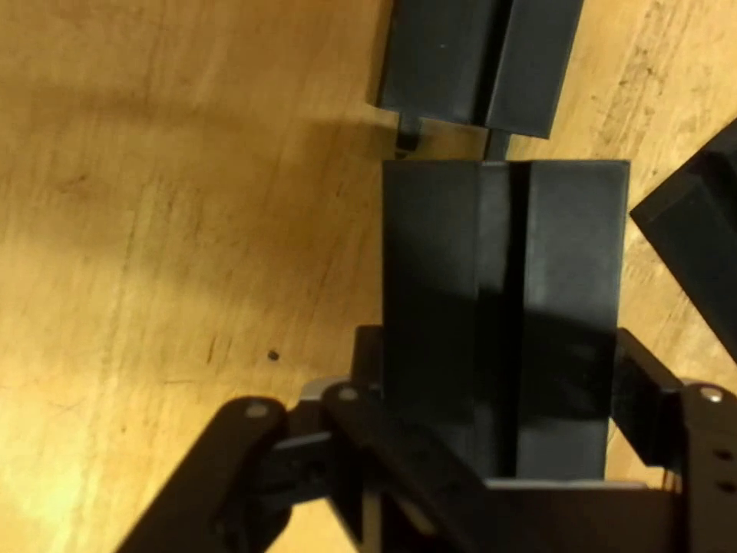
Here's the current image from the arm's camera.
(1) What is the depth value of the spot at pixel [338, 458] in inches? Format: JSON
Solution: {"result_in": 4.5}
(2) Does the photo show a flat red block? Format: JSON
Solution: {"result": false}
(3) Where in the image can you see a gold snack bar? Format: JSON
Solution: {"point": null}
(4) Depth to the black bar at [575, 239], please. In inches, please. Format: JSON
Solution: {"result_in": 5.5}
